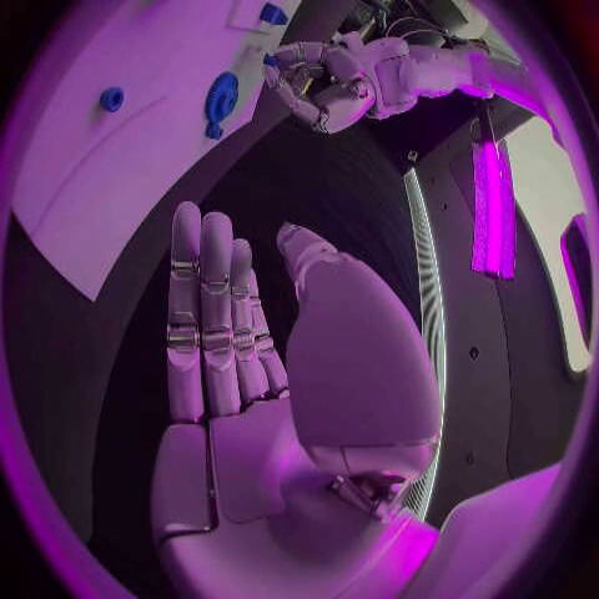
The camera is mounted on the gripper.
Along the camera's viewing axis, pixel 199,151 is 19.0 cm out.
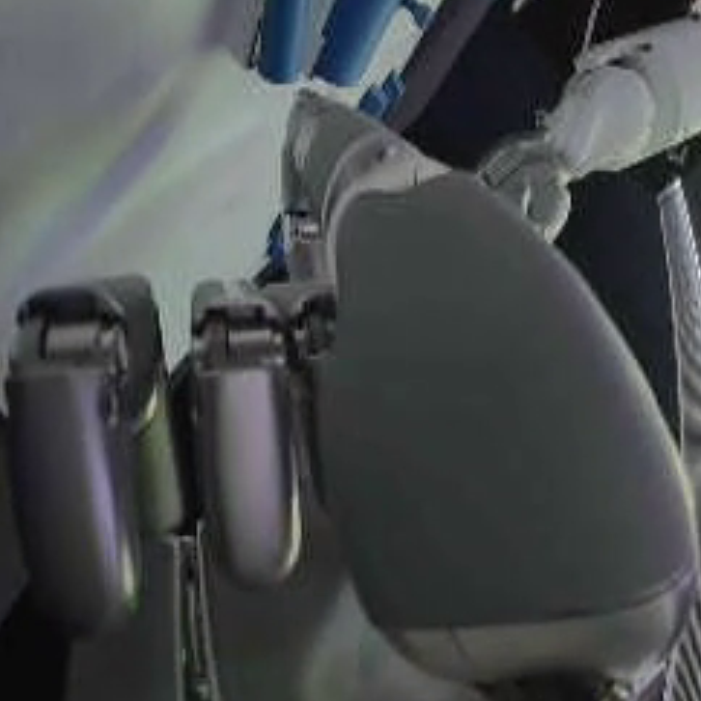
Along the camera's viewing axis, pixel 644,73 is 30.8 cm out.
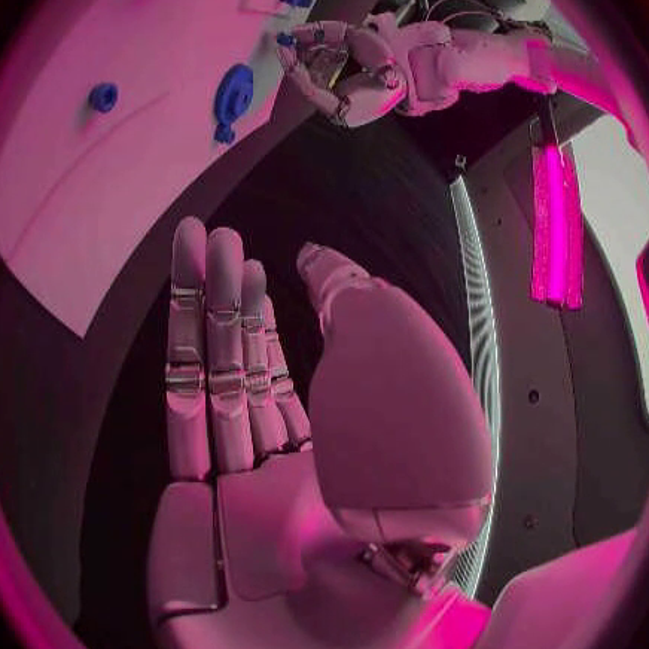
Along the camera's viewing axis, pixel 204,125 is 15.3 cm out.
